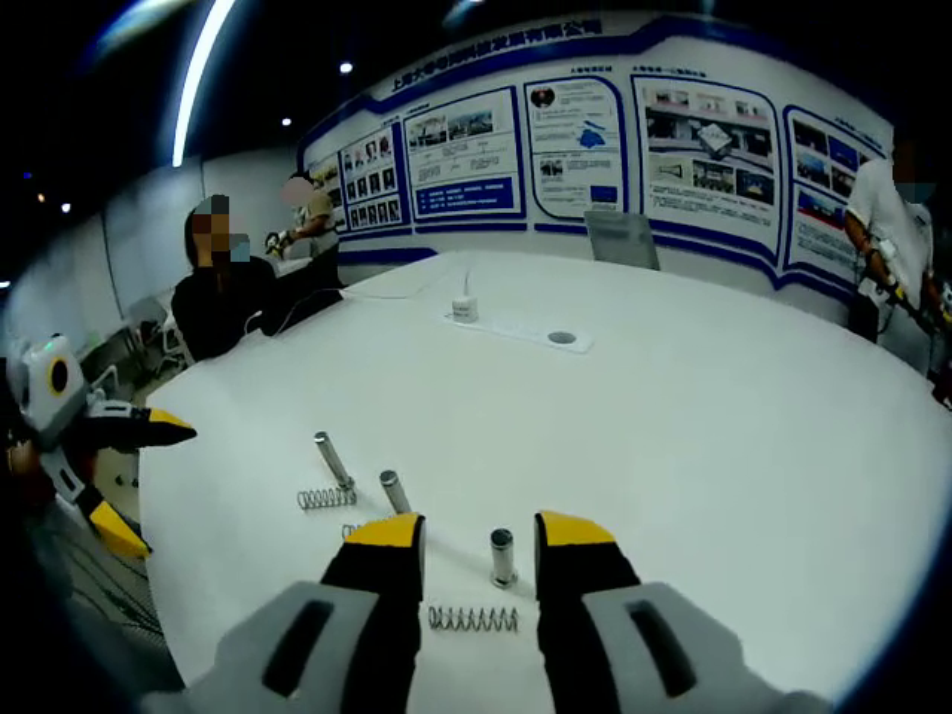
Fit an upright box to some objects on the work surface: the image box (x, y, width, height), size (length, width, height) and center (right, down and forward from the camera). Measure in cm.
1. silver metal pin: [489, 528, 29, 61], [1.4, 1.1, 5.8], [1.5, 11.5, 14.8] cm

